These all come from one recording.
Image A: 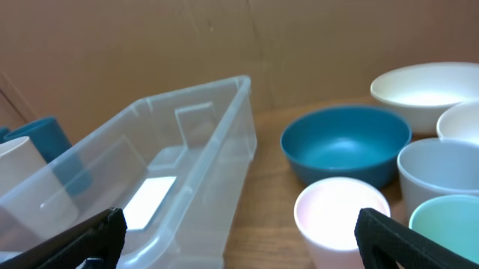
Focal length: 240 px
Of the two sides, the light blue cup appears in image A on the right.
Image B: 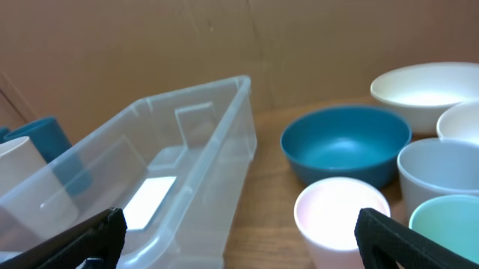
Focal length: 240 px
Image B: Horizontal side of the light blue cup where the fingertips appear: left
